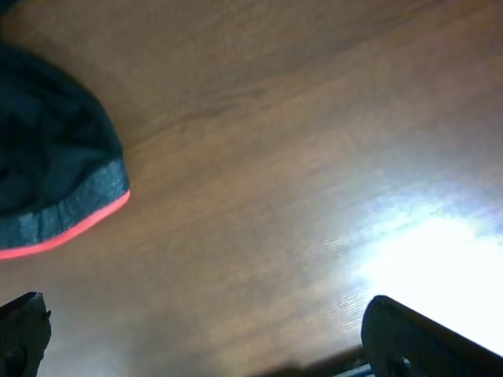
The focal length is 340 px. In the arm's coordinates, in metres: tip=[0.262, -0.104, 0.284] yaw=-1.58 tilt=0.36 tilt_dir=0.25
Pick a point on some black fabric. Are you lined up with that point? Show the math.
Black fabric: at (4, 127)
Where the gripper would land: (231, 196)
Offset right in the picture ≈ -0.257 m
Offset up in the picture ≈ 0.077 m
Picture right, in the arm's axes = (cos(yaw), sin(yaw)) = (cos(-1.58), sin(-1.58)) = (-0.009, -1.000)
Picture up, in the arm's axes = (-sin(yaw), cos(yaw)) = (1.000, -0.009)
Move = offset right × picture right + offset up × picture up = -0.257 × (-0.009, -1.000) + 0.077 × (1.000, -0.009) = (0.079, 0.256) m
Goal = tip + move = (0.262, -0.104) + (0.079, 0.256) = (0.341, 0.152) m
Length of the move = √(0.079² + 0.256²) = 0.268 m
Lined up (within 0.02 m)? 0.268 ≥ 0.02, so no
